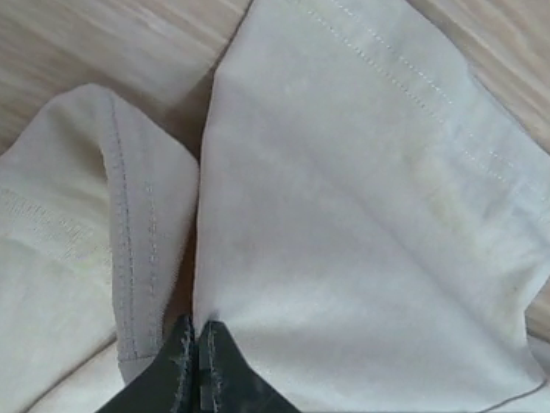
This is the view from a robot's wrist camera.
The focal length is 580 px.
Point column 235, row 8 and point column 472, row 3 differ in depth, and the closer of them is point column 235, row 8.
Between point column 543, row 320 and point column 53, row 275, the one that comes first in depth is point column 53, row 275.
Point column 291, row 338 sits 0.222m from the camera.
The distance from the camera to point column 210, row 55 comes out to 0.191m.
